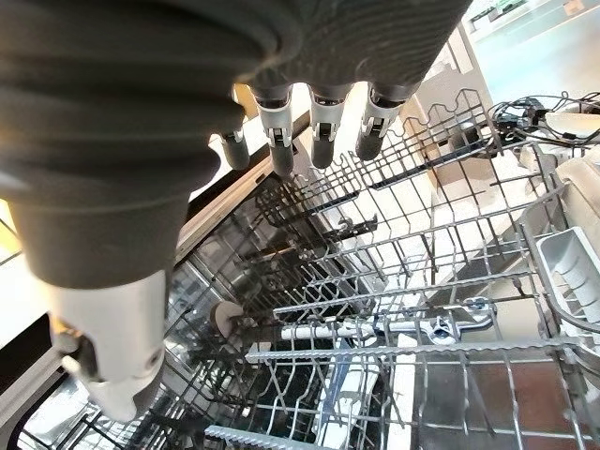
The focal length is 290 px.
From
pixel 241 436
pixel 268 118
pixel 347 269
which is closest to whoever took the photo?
pixel 268 118

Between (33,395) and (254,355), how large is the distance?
19.7cm

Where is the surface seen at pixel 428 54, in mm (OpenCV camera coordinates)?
(38, -49, 79)

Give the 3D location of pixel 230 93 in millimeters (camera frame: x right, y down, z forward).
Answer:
(-11, -30, 61)

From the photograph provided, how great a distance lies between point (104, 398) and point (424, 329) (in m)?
0.296

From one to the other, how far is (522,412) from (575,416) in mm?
37

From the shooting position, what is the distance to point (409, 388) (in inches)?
11.00

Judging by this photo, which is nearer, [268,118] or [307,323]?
[268,118]

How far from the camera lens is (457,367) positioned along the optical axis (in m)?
0.266

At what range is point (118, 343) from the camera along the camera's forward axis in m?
0.072

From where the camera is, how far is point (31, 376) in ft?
0.663

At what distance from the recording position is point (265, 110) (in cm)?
14.5

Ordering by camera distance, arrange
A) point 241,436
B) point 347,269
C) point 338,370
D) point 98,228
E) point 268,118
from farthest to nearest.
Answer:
point 347,269 → point 338,370 → point 241,436 → point 268,118 → point 98,228

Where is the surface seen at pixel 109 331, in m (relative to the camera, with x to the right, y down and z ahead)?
(-0.041, 0.021, 0.069)

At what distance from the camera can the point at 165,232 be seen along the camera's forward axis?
6.3 centimetres

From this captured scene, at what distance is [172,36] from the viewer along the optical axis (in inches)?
1.75

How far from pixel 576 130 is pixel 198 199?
808mm

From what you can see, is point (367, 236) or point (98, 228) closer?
point (98, 228)

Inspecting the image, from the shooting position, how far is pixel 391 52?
7.6cm

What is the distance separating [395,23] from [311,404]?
0.354 meters

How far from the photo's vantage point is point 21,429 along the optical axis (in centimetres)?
21.6

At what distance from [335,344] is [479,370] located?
0.485 feet

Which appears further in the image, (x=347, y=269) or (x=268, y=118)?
(x=347, y=269)
